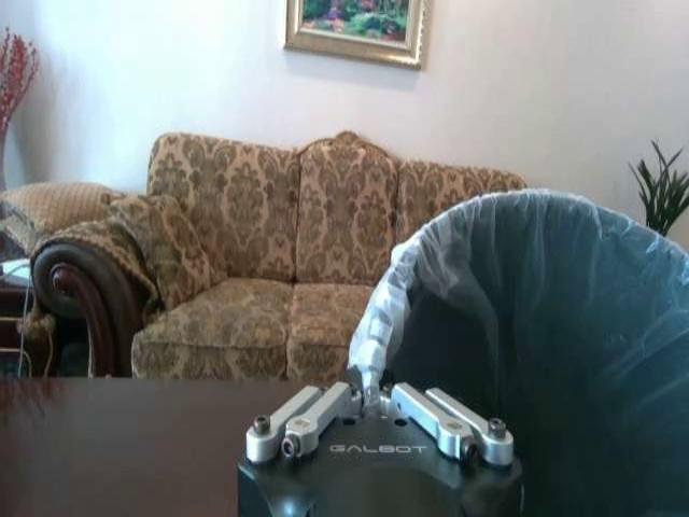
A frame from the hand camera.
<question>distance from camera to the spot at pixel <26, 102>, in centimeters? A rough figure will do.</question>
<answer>The depth is 190 cm.</answer>
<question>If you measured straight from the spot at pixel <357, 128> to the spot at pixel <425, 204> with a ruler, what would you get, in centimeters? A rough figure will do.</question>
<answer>My estimate is 57 cm.</answer>
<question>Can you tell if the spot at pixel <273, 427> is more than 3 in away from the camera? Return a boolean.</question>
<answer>True</answer>
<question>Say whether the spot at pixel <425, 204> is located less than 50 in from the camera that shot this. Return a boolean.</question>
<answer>False</answer>
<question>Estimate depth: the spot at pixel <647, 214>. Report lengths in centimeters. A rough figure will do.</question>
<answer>Estimated at 223 cm.</answer>
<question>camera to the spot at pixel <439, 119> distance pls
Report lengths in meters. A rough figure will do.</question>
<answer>About 2.20 m.</answer>
